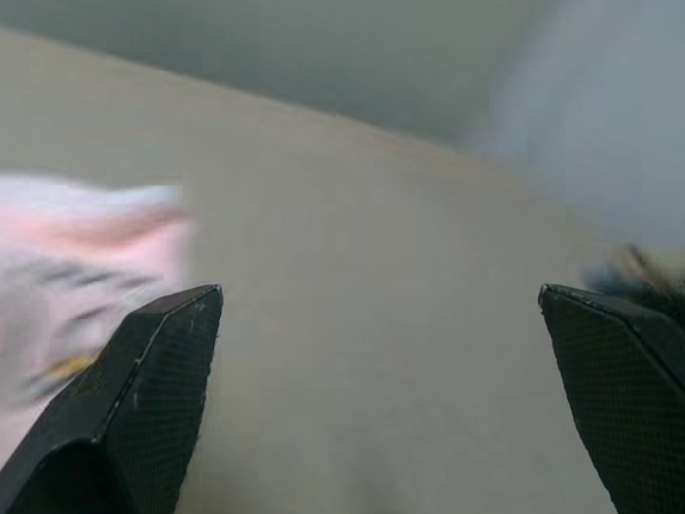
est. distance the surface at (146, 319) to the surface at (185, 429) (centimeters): 2
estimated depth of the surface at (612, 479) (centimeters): 8
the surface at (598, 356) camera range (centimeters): 8
